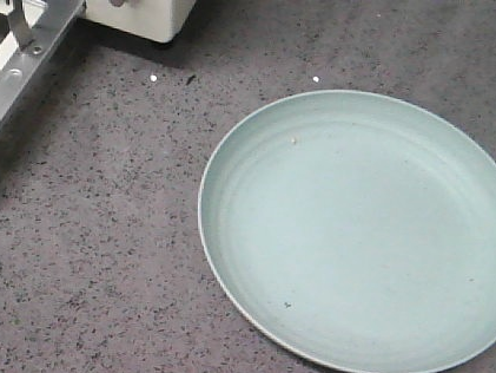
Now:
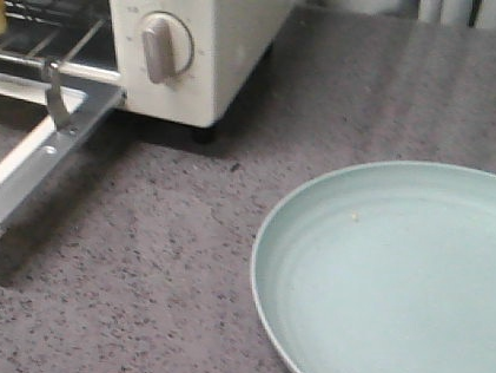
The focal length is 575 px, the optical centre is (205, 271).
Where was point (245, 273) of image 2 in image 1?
[194, 194]
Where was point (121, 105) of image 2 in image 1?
[82, 14]
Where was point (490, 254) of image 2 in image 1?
[402, 179]
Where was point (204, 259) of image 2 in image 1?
[159, 179]
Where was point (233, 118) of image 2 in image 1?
[190, 24]
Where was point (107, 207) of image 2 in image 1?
[71, 121]
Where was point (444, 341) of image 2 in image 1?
[350, 260]
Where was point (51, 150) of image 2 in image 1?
[17, 73]
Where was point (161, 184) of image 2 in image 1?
[121, 97]
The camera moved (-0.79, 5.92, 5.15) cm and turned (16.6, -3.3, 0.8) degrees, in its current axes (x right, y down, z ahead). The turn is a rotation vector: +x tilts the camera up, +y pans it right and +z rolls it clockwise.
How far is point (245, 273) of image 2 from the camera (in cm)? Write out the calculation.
Match in image 1: (194, 194)
Lens distortion: small
With the camera's turn undone = (194, 194) rotated by (-16.6, 3.3, -0.8) degrees = (227, 362)
Parallax in y = 362 - 273 = 89 px
Pixels from centre = 362 - 271 = 91 px
Depth = (focal length * move down - pixels from centre * move ahead) / parallax = (575 * 5.92 - 91 * 5.15) / 89 = (3404 - 468.65) / 89 = 2935.35 / 89 = 33.0 cm
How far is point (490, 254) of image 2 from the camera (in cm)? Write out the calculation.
Match in image 1: (402, 179)
Lens distortion: small
With the camera's turn undone = (402, 179) rotated by (-16.6, 3.3, -0.8) degrees = (439, 344)
Parallax in y = 344 - 254 = 90 px
Pixels from centre = 344 - 271 = 73 px
Depth = (focal length * move down - pixels from centre * move ahead) / parallax = (575 * 5.92 - 73 * 5.15) / 90 = (3404 - 375.95) / 90 = 3028.05 / 90 = 33.6 cm
